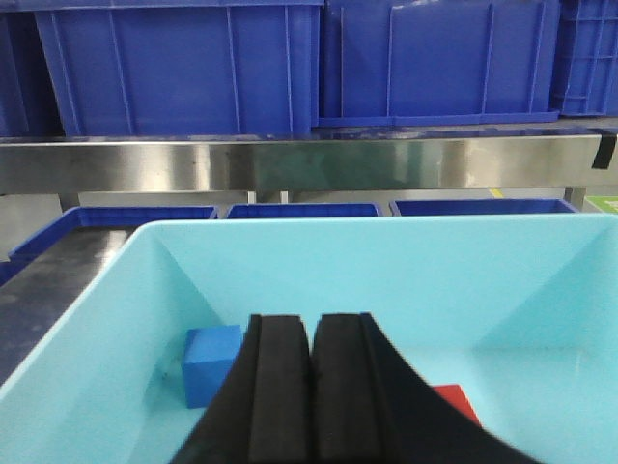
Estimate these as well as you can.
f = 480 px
Tell me if the spot at pixel (403, 61) is farther away than the spot at pixel (375, 391). (Y/N)
Answer: Y
Does the spot at pixel (595, 432) fall at a range of less than 630 mm from the camera? (Y/N)
Answer: Y
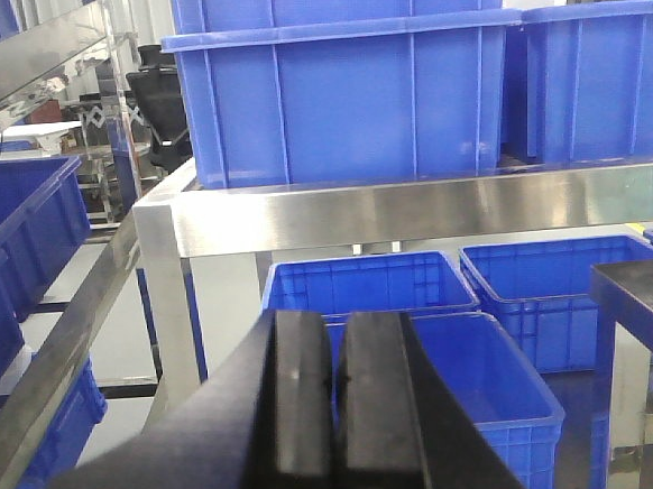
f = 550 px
Tell me if the spot at pixel (336, 421) is farther away than the spot at pixel (9, 246). (Y/N)
Answer: N
Does the spot at pixel (479, 175) fall at a range of less than 1000 mm from the camera? (Y/N)
Answer: Y
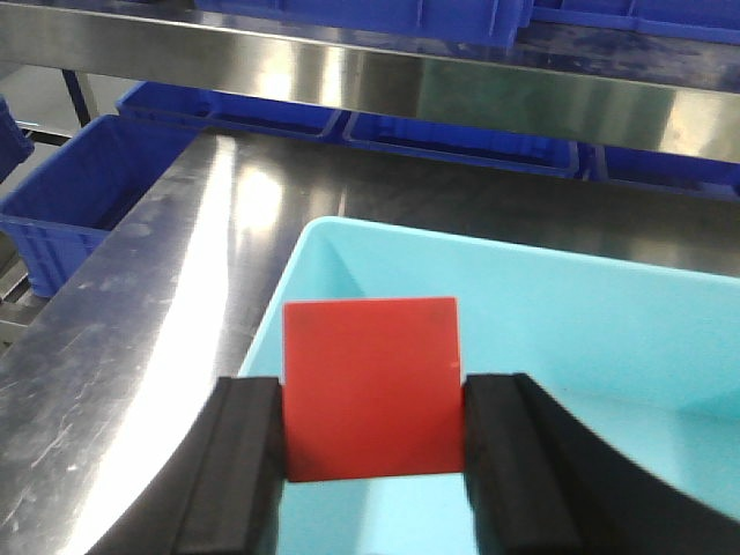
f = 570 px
Tell me if the spot at pixel (319, 528) is farther away than the spot at pixel (27, 206). (Y/N)
Answer: N
Does the spot at pixel (507, 427) fall at a range of less than 41 mm from the camera? (Y/N)
Answer: N
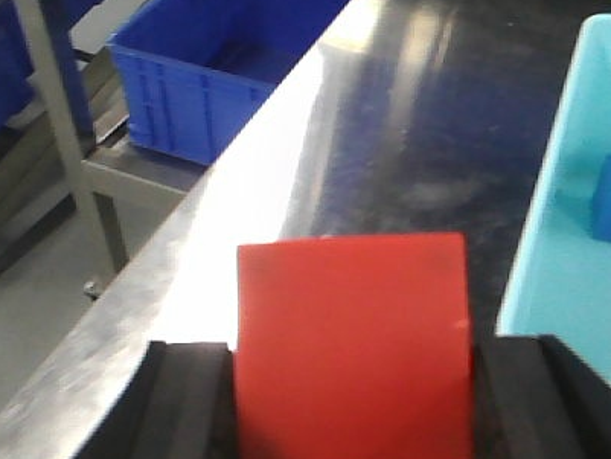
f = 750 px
Tell me if the spot at pixel (285, 25) is farther away than the spot at pixel (102, 308). (Y/N)
Answer: Y
Does the spot at pixel (435, 157) fall at a range of less than 1000 mm from the camera? (Y/N)
Answer: Y
